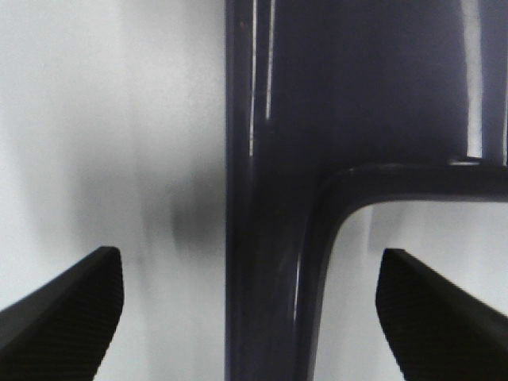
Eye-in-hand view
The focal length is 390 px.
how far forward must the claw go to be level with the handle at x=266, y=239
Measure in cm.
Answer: 1.5
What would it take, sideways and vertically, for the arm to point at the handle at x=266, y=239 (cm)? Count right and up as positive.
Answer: 0.5, 0.4
